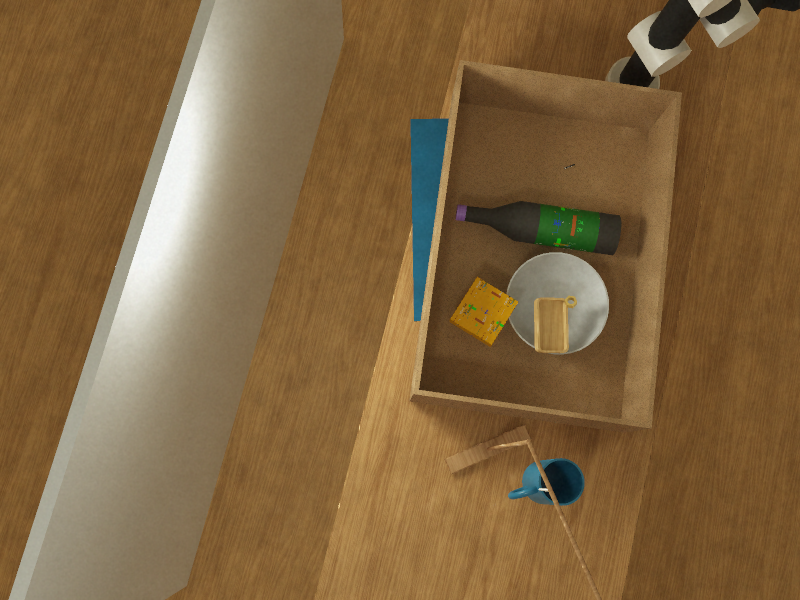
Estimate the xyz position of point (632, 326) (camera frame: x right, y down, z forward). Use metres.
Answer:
(0.433, 0.049, 1.704)

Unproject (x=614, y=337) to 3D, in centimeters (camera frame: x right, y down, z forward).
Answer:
(40.2, 7.0, 171.7)

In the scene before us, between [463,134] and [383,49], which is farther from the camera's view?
[383,49]

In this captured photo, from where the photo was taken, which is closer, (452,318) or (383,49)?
(452,318)

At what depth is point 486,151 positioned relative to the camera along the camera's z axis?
5.827ft

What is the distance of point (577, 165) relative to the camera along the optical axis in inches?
69.94

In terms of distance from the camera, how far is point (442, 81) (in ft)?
8.85

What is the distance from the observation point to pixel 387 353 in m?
1.70

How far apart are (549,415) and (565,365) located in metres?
0.18

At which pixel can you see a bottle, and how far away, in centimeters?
(549,225), 167.5 centimeters

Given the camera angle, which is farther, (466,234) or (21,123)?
(21,123)

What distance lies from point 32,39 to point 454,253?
5.432ft

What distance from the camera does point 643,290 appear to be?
5.461 feet

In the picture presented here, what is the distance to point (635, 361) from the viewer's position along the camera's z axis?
164.9cm

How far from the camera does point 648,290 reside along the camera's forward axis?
1631mm

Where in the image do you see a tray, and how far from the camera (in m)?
(551, 325), 1.650 m

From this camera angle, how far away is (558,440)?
1.68 meters

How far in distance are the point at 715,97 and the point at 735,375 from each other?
101.8 centimetres

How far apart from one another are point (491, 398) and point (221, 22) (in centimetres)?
80.4
